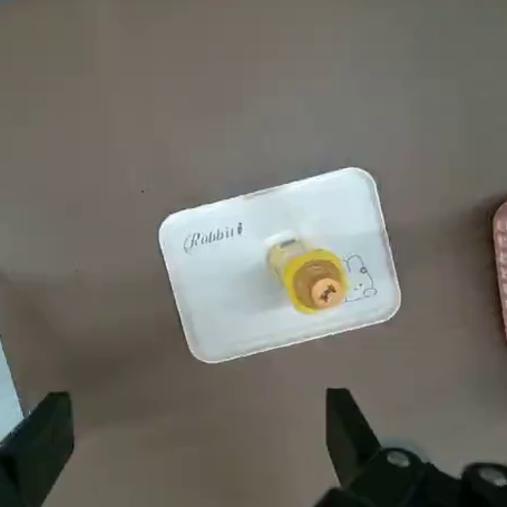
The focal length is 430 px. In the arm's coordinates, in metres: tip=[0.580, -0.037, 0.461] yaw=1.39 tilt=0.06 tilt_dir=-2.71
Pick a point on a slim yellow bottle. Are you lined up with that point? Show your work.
Slim yellow bottle: at (312, 275)
Going straight down, the gripper lands at: (232, 258)
Error right in the picture ≈ 0.082 m
Error up in the picture ≈ 0.003 m
Picture right, in the arm's axes = (cos(yaw), sin(yaw)) = (cos(1.39), sin(1.39)) = (0.180, 0.984)
Picture up, in the arm's axes = (-sin(yaw), cos(yaw)) = (-0.984, 0.180)
Move = error right × picture right + error up × picture up = 0.082 × (0.180, 0.984) + 0.003 × (-0.984, 0.180) = (0.012, 0.081) m
New position = tip + move = (0.580, -0.037) + (0.012, 0.081) = (0.592, 0.044) m
Length of the move = √(0.012² + 0.081²) = 0.082 m
Lined up (within 0.02 m)? 0.082 ≥ 0.02, so no
